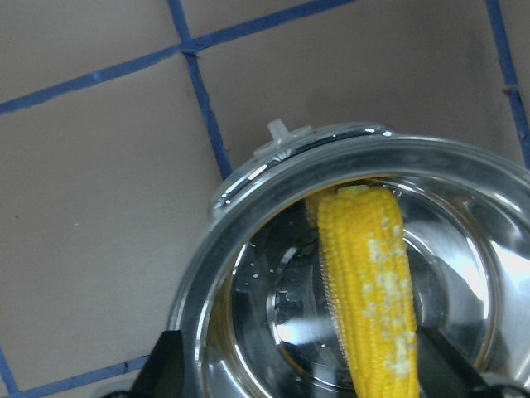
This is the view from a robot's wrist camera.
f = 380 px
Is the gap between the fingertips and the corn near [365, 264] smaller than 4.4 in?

yes

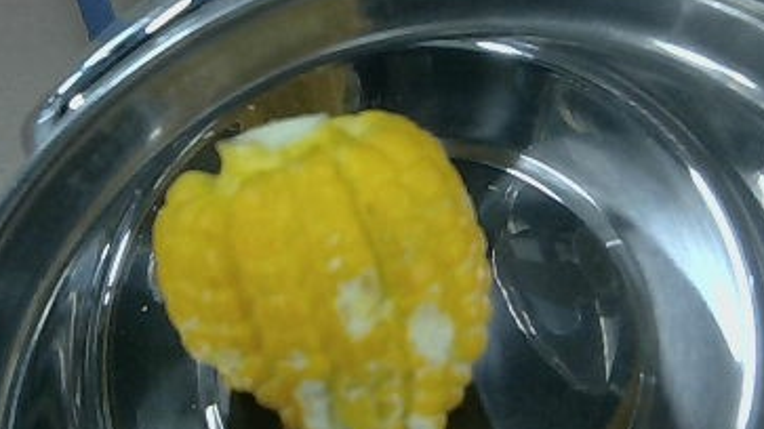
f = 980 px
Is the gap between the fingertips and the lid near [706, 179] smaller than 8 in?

yes

